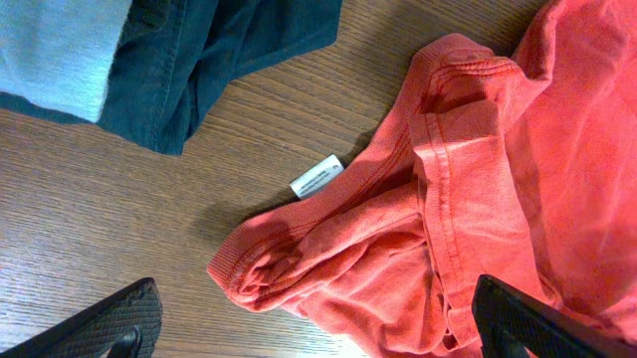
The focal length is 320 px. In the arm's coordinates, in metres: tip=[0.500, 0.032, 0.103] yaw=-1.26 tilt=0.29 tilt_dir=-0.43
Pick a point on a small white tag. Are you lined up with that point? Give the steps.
Small white tag: pixel (318, 176)
Spot straight below the gripper: (284, 192)
Gap right in the picture ≈ 0.021 m
Gap up in the picture ≈ 0.009 m
Picture right, in the arm's axes = (cos(yaw), sin(yaw)) = (cos(-1.26), sin(-1.26)) = (0.306, -0.952)
Picture up, in the arm's axes = (-sin(yaw), cos(yaw)) = (0.952, 0.306)
Move = gap right * picture right + gap up * picture up = 0.021 * (0.306, -0.952) + 0.009 * (0.952, 0.306) = (0.015, -0.017) m
Target = tip + move = (0.500, 0.032) + (0.015, -0.017) = (0.515, 0.015) m
Distance to move = sqrt(0.015^2 + (-0.017)^2) = 0.023 m
Lined up (within 0.02 m)? 0.023 >= 0.02, so no
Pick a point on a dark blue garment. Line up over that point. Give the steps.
Dark blue garment: pixel (229, 60)
Spot straight below the gripper: (284, 192)
Gap right in the picture ≈ -0.026 m
Gap up in the picture ≈ 0.072 m
Picture right, in the arm's axes = (cos(yaw), sin(yaw)) = (cos(-1.26), sin(-1.26)) = (0.306, -0.952)
Picture up, in the arm's axes = (-sin(yaw), cos(yaw)) = (0.952, 0.306)
Move = gap right * picture right + gap up * picture up = -0.026 * (0.306, -0.952) + 0.072 * (0.952, 0.306) = (0.061, 0.047) m
Target = tip + move = (0.500, 0.032) + (0.061, 0.047) = (0.561, 0.079) m
Distance to move = sqrt(0.061^2 + 0.047^2) = 0.077 m
Already lined up (within 0.02 m)? 0.077 >= 0.02, so no
